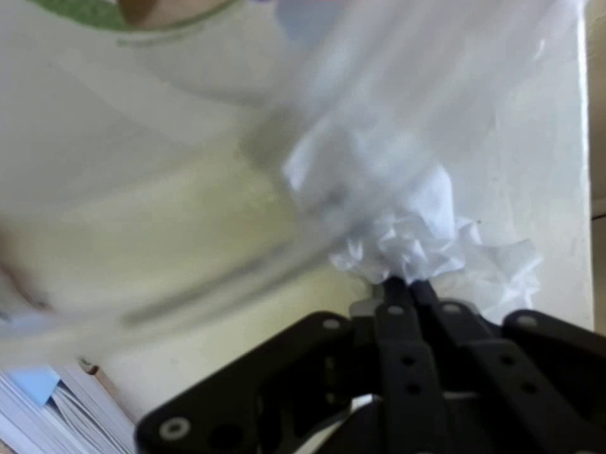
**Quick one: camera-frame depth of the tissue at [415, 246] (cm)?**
15.1 centimeters.

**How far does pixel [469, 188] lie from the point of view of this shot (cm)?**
15.5 centimeters.

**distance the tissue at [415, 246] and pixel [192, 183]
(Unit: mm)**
76 millimeters.

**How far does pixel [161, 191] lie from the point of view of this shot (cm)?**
15.4 centimeters.

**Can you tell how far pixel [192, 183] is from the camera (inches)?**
6.0 inches.

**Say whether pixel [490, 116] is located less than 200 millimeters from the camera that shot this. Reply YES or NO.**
YES.

